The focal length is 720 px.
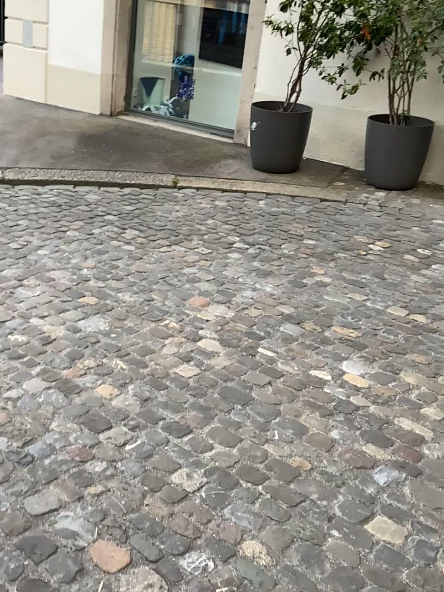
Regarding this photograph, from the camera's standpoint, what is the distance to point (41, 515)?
6.91 feet

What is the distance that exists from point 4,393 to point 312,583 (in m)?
1.35

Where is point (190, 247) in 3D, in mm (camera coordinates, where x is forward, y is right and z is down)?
(4365, -189, -291)

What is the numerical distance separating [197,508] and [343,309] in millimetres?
1744

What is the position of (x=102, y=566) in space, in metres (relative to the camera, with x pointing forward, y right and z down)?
(1.94, -0.32, 0.73)

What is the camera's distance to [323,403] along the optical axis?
9.23 ft

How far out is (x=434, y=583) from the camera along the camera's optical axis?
1.99 metres

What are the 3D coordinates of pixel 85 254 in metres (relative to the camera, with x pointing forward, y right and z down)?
(4.14, -0.78, -0.24)

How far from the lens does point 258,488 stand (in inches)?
90.9

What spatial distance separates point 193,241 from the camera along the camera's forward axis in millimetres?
4486

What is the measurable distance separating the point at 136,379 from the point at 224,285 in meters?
1.12

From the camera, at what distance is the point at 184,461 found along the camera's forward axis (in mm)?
2406

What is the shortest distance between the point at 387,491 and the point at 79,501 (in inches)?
38.4

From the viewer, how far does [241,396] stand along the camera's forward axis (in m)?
2.81

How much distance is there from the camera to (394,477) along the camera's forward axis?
241cm

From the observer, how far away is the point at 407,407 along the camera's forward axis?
283cm
